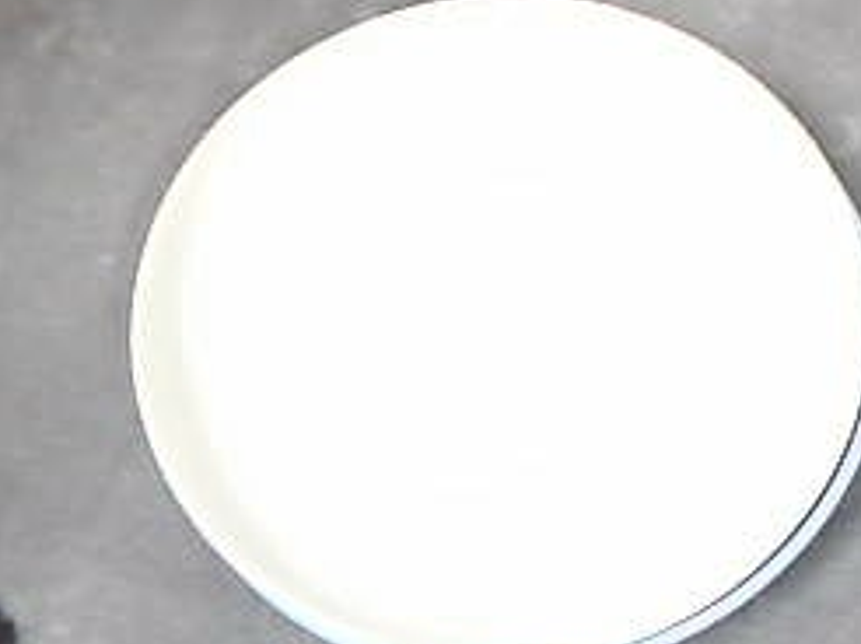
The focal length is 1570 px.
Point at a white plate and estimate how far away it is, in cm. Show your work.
Position in the image: (505, 330)
Edges: (256, 592), (763, 85)
Size in the image = sqrt((763 - 256)^2 + (592 - 85)^2) = 717 px
Actual size ≈ 20.5 cm
Distance from the camera = focal length * actual size / size in the image = 1570 * 20.5 / 717 = 44.9 cm
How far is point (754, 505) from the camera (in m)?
0.41
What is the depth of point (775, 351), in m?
0.44
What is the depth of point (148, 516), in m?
0.45
